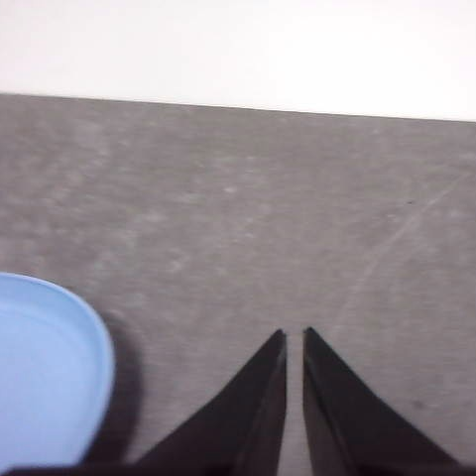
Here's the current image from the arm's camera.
Prompt: Which way is the blue plate seen at (x=27, y=372) from the gripper, left or right?
Response: left

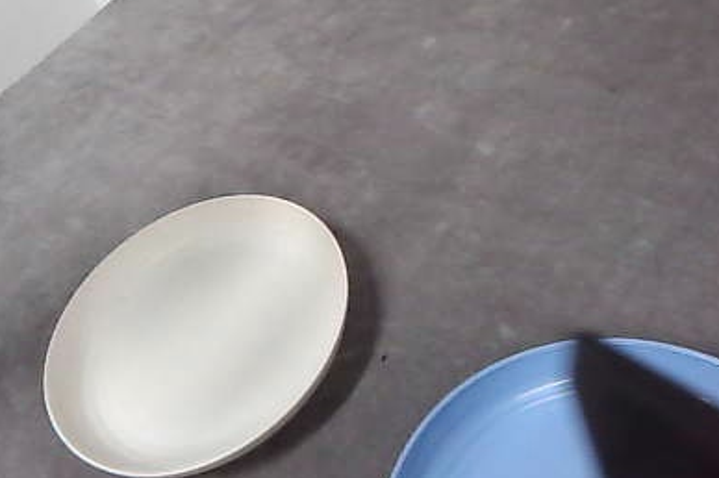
Prompt: Which way is the white plate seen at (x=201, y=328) from the gripper, left or right?
Response: left

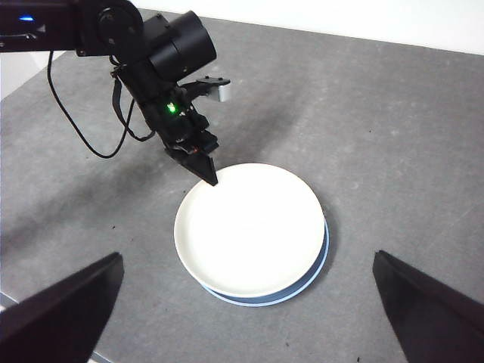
Prompt: Which way is the blue crescent seen at (x=314, y=272) from the gripper, left or right?
Response: right

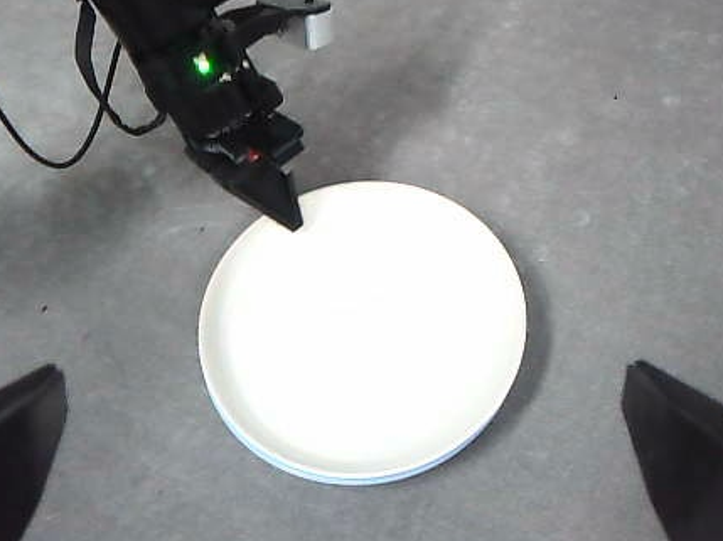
Prompt: Which way is the white plate seen at (x=364, y=317) from the gripper, left or right?
Response: right

